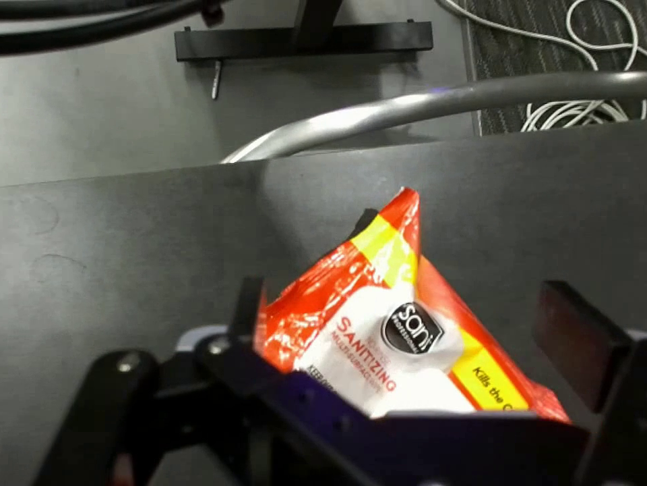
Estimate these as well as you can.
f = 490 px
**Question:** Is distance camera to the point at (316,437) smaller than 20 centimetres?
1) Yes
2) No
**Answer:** 1) Yes

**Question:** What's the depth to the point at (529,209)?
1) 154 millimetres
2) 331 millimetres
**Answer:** 2) 331 millimetres

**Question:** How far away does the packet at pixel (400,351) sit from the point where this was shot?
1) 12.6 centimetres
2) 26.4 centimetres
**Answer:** 2) 26.4 centimetres

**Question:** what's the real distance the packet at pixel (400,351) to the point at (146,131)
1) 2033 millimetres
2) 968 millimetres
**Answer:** 2) 968 millimetres

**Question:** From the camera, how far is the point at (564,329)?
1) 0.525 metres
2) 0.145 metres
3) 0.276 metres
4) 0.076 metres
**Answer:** 2) 0.145 metres

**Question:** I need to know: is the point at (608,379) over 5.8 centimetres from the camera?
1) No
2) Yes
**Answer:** 2) Yes

